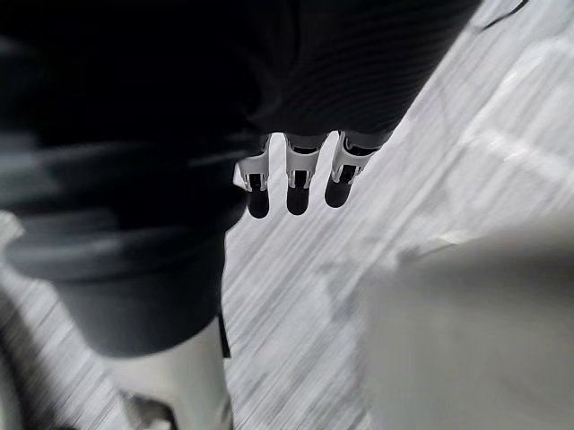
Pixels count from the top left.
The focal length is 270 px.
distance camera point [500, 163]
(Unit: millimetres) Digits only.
493
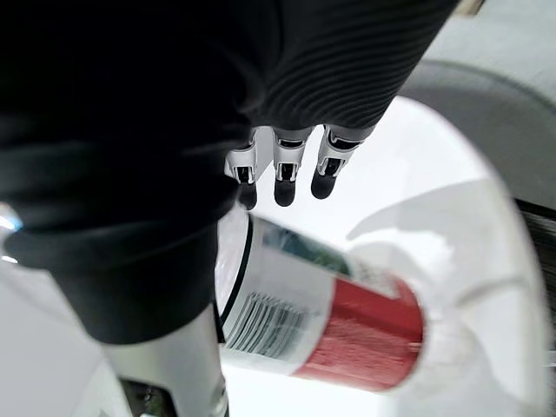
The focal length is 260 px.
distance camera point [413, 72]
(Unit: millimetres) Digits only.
227
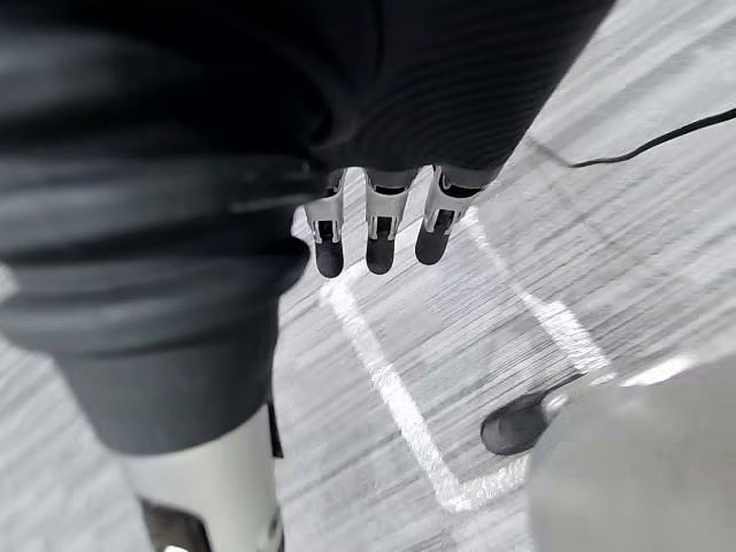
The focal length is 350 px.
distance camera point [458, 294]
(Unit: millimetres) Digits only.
569
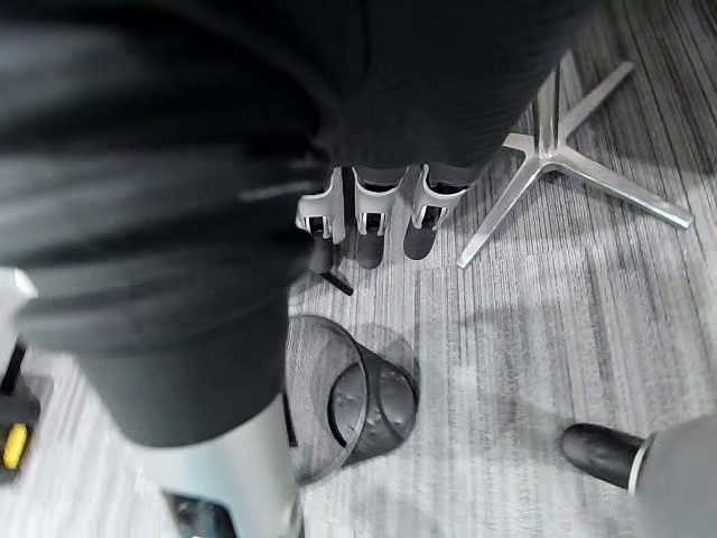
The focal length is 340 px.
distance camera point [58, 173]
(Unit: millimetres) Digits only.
40
